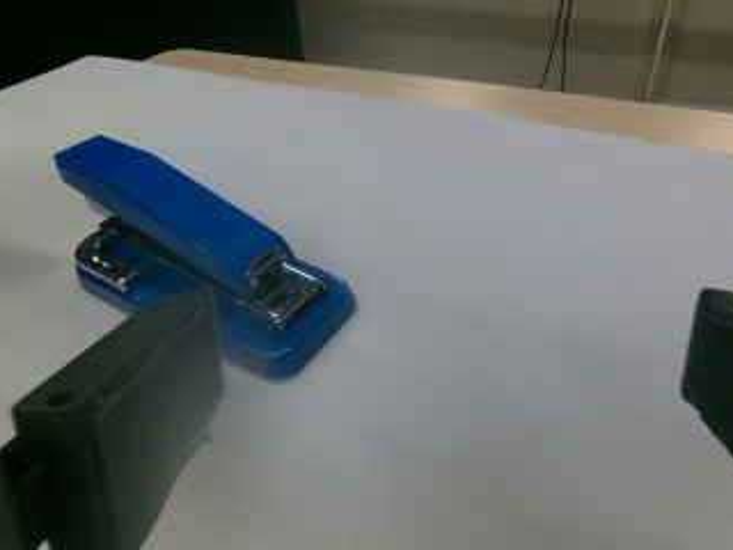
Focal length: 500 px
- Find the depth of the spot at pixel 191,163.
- 0.322 metres
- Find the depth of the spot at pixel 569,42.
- 1.231 metres
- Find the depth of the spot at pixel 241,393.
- 0.180 metres
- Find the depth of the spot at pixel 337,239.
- 0.241 metres
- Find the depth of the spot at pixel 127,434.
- 0.064 metres
